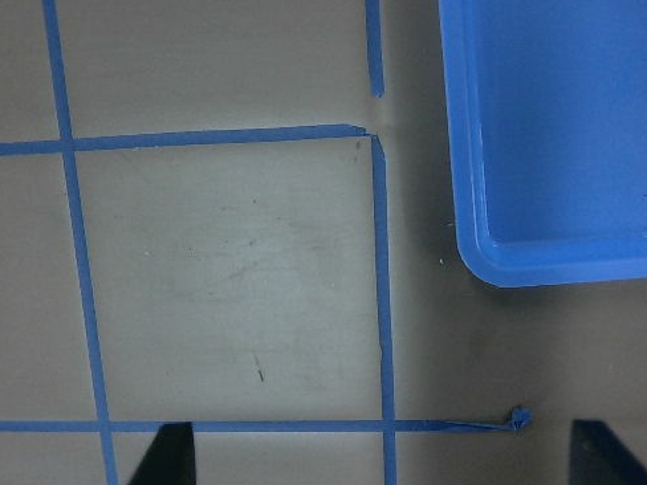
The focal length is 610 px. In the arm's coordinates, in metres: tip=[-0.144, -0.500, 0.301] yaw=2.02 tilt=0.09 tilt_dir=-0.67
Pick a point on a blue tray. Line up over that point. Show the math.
Blue tray: at (601, 7)
Spot straight below the gripper: (388, 221)
Offset right in the picture ≈ 0.146 m
Offset up in the picture ≈ 0.151 m
Picture right, in the arm's axes = (cos(yaw), sin(yaw)) = (cos(2.02), sin(2.02)) = (-0.434, 0.901)
Picture up, in the arm's axes = (-sin(yaw), cos(yaw)) = (-0.901, -0.434)
Move = offset right × picture right + offset up × picture up = 0.146 × (-0.434, 0.901) + 0.151 × (-0.901, -0.434) = (-0.199, 0.066) m
Goal = tip + move = (-0.144, -0.500) + (-0.199, 0.066) = (-0.343, -0.434) m
Length of the move = √((-0.199)² + 0.066²) = 0.210 m
Lined up to begin with (within 0.02 m)? 0.210 ≥ 0.02, so no
